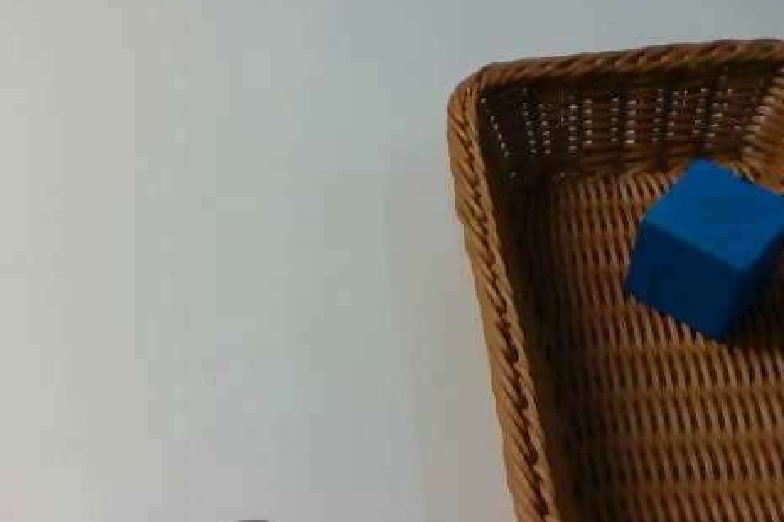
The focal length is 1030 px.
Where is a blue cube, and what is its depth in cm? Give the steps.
Location: (715, 234)
Edge pixels: (673, 317), (743, 178)
Span in pixels = sqrt((743 - 673)^2 + (317 - 178)^2) = 156 px
True span: about 6.9 cm
Distance = focal length * true span / span in pixels = 1030 * 6.9 / 156 = 45.6 cm
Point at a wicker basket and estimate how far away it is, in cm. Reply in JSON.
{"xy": [685, 467], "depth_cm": 43.5}
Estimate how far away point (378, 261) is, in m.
0.538
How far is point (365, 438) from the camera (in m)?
0.467
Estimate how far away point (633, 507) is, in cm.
42.5
